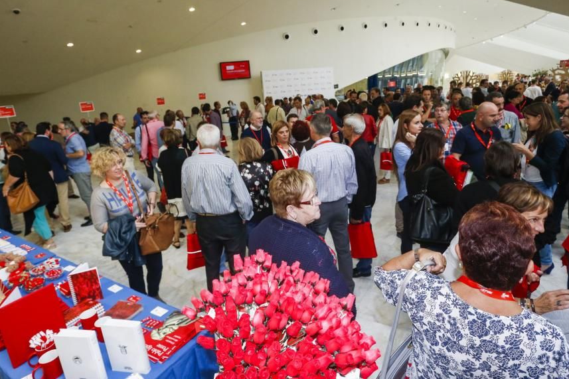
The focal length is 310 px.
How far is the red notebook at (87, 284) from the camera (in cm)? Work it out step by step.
Edge pixels: (85, 264), (92, 300)
Physical size ~ 20.1 cm
Size in pixels = sqrt((92 - 85)**2 + (300 - 264)**2) = 37 px
Depth = focal length * physical size / size in pixels = 310 * 20.1 / 37 = 168.4 cm
